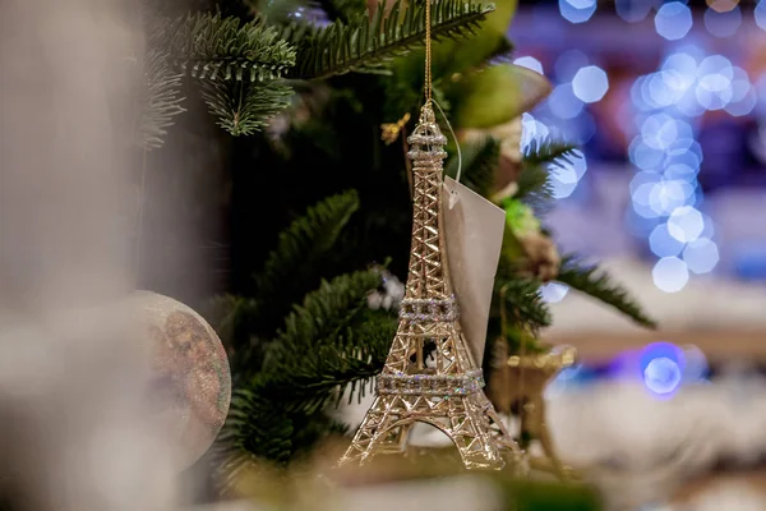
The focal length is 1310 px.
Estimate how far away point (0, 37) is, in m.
0.35
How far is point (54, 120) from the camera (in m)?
0.35
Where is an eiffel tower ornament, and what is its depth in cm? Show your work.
Position in the image: (434, 336)
Endpoints: (427, 101), (467, 466)
Apparent span = sqrt((467 - 427)^2 + (466 - 101)^2) = 367 px
Physical span ≈ 15.1 cm
Depth = focal length * physical span / apparent span = 1310 * 15.1 / 367 = 53.9 cm
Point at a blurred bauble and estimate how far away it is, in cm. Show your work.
Position in the image: (185, 374)
Endpoints: (166, 297), (203, 452)
Apparent span = sqrt((203 - 166)^2 + (452 - 297)^2) = 159 px
Physical span ≈ 5.6 cm
Depth = focal length * physical span / apparent span = 1310 * 5.6 / 159 = 46.1 cm
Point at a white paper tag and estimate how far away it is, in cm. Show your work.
Position in the image: (473, 257)
Endpoints: (469, 188), (479, 364)
Apparent span = sqrt((479 - 469)^2 + (364 - 188)^2) = 176 px
Physical span ≈ 7.1 cm
Depth = focal length * physical span / apparent span = 1310 * 7.1 / 176 = 52.8 cm
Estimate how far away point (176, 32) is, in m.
0.47
